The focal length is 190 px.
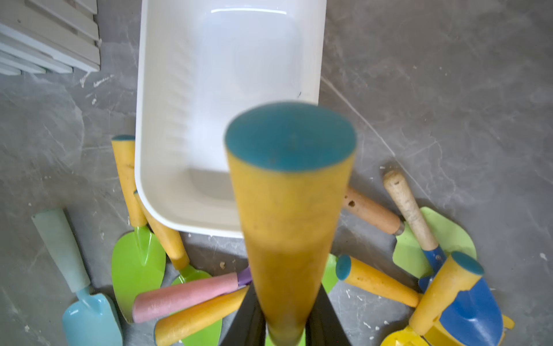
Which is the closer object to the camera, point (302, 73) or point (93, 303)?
point (302, 73)

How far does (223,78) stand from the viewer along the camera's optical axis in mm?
234

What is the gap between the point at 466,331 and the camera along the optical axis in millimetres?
213

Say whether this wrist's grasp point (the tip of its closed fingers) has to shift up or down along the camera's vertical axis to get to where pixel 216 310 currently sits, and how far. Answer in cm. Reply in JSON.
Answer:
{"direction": "down", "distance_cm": 8.2}

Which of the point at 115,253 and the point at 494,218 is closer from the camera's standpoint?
the point at 494,218

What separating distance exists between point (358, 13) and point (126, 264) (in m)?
0.412

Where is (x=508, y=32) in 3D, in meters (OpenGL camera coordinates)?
(0.259, 0.149, -0.220)

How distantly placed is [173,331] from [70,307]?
0.205 metres

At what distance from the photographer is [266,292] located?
59 millimetres

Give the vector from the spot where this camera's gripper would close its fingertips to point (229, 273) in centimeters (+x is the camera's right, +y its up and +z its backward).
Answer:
(-6.0, -6.1, -13.7)

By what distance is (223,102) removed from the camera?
0.236 meters

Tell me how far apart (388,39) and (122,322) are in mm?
478

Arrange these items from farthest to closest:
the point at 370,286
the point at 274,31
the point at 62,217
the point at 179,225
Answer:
the point at 62,217
the point at 274,31
the point at 370,286
the point at 179,225

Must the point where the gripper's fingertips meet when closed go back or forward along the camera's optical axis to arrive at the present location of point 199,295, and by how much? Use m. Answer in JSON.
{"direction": "forward", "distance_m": 0.113}

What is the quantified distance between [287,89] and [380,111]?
0.371ft

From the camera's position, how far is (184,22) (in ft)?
0.715

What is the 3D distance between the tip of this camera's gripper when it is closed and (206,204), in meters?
0.161

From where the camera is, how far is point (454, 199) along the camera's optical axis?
230 millimetres

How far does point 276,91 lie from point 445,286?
0.257 m

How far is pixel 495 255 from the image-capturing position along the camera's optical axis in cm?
23.0

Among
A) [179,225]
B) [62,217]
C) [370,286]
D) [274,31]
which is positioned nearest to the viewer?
[179,225]

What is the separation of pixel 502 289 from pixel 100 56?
1.842ft

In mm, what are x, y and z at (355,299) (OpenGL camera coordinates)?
(94, -146, -241)

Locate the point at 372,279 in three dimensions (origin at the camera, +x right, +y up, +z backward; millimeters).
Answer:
(99, -105, -206)

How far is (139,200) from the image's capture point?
217 mm

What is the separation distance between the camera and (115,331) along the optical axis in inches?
10.38
